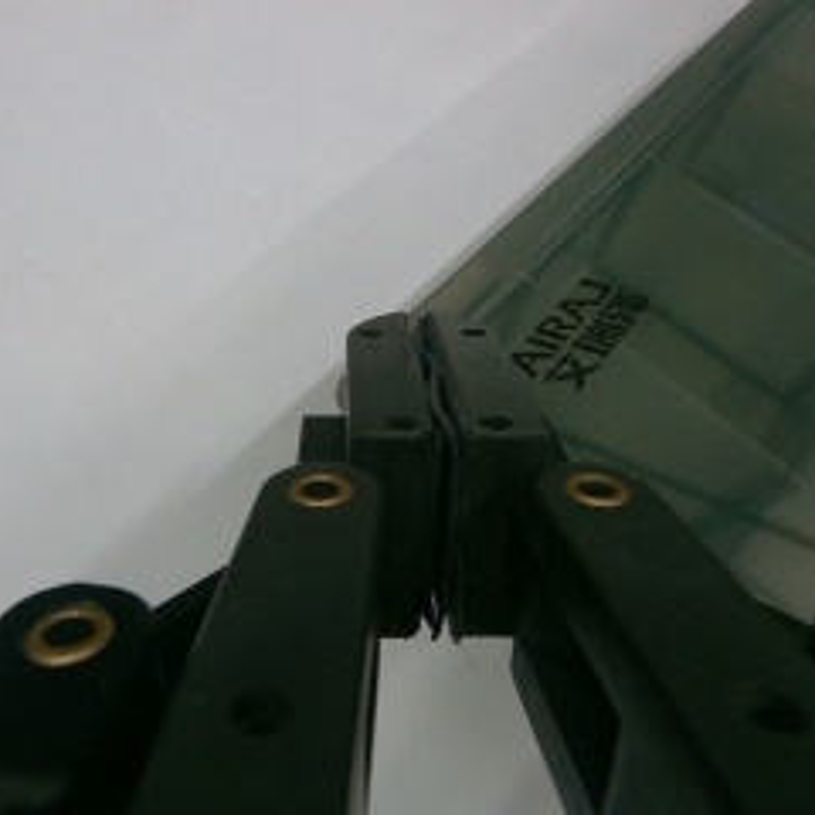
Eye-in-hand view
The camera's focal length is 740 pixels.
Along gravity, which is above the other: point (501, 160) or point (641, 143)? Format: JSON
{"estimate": "point (641, 143)"}
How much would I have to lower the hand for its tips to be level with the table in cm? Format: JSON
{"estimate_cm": 6.3}
